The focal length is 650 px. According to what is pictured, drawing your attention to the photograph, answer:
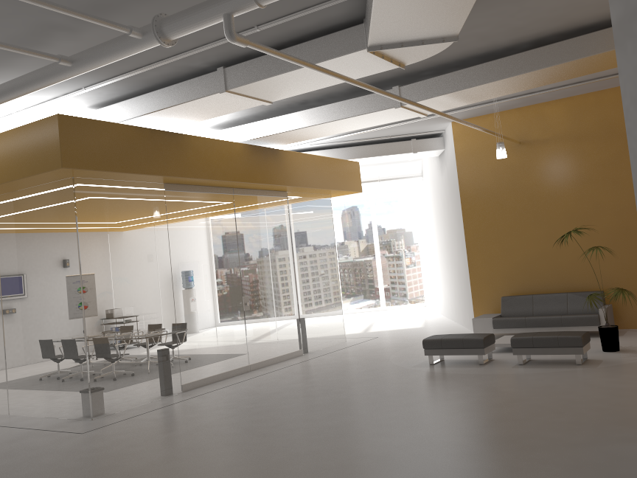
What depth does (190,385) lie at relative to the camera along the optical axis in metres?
10.3

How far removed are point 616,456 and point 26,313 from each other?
7785 mm

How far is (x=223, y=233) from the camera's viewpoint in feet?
37.4

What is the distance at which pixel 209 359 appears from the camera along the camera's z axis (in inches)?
424

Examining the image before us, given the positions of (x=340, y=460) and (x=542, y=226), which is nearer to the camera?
(x=340, y=460)

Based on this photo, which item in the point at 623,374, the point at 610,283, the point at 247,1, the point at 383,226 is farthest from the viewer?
the point at 383,226

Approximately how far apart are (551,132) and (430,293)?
840 cm

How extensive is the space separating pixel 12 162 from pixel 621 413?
789 cm

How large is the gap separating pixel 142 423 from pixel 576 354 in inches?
235

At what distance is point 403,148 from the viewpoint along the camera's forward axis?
598 inches

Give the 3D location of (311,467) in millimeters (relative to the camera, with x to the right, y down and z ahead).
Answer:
(-63, 2010, 5818)

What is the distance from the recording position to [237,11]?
5482mm

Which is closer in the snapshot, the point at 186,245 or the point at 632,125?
the point at 632,125

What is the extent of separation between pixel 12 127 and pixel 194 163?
3160mm

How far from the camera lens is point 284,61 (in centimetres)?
786

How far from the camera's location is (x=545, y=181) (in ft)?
42.8

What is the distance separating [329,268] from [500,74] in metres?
6.38

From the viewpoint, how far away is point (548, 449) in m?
5.71

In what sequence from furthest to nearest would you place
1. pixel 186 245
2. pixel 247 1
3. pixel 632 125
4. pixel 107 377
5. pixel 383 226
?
pixel 383 226, pixel 186 245, pixel 107 377, pixel 632 125, pixel 247 1

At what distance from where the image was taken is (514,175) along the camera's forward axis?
13.3 meters

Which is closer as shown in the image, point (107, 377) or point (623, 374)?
point (623, 374)

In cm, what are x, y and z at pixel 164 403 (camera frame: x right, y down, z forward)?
(-223, 237, 944)

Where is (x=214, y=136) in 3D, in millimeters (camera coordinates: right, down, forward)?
(-1901, -1874, 11819)
